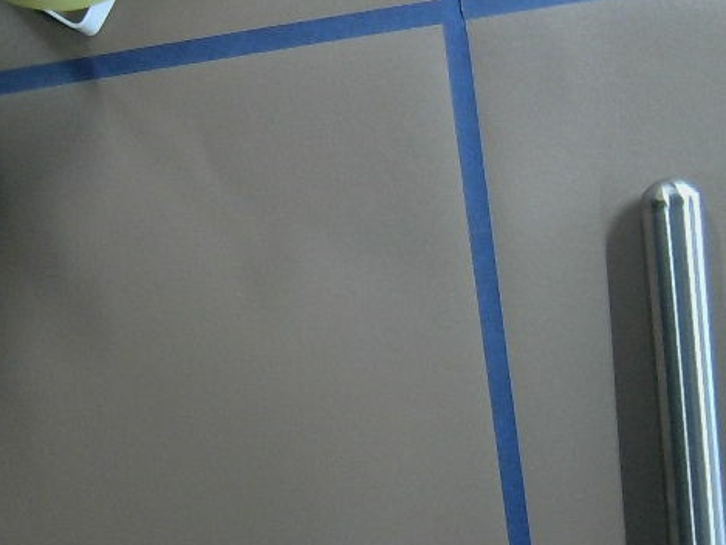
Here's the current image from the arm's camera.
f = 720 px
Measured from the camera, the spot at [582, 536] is 32.1 cm away.
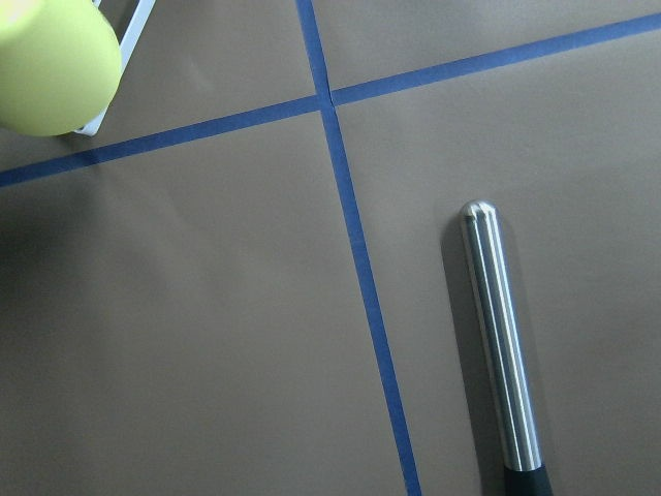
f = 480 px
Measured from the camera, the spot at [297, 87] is 30.9 cm away.
